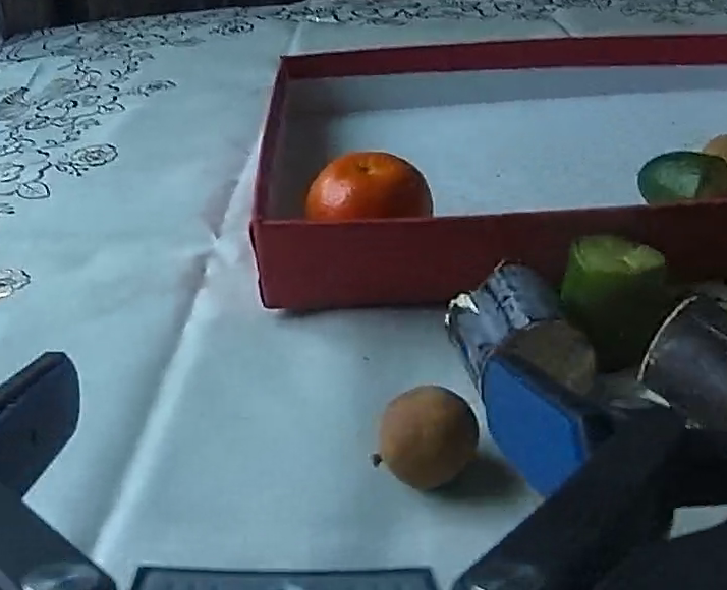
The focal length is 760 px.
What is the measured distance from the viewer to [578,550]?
70 millimetres

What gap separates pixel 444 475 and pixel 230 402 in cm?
7.1

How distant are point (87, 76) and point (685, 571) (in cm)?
52.3

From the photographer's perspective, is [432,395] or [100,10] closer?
[432,395]

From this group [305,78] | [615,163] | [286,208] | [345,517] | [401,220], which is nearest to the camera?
[345,517]

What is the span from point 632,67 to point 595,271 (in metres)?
0.233

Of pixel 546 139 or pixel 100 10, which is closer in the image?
pixel 546 139

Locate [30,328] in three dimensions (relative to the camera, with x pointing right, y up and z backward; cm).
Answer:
(-11.8, -1.4, -25.4)

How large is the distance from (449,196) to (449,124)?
80 millimetres

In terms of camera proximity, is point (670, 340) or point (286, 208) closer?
point (670, 340)

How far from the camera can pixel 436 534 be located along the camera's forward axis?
0.179 metres

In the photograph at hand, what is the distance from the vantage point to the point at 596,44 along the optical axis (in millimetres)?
394

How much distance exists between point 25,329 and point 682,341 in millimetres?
215

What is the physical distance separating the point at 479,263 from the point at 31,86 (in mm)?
401

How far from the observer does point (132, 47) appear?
0.542 m

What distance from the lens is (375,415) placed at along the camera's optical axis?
21.7 cm

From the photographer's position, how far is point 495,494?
0.188 meters

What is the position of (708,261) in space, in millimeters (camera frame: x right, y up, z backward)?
(123, 8, -251)

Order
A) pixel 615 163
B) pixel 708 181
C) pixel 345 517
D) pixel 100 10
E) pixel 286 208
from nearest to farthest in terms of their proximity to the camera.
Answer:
pixel 345 517, pixel 708 181, pixel 286 208, pixel 615 163, pixel 100 10

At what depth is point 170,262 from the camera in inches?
11.35

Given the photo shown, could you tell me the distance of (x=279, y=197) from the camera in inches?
12.31

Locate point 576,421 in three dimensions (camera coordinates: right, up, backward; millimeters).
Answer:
(34, -21, -118)

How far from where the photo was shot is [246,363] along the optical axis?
238 mm
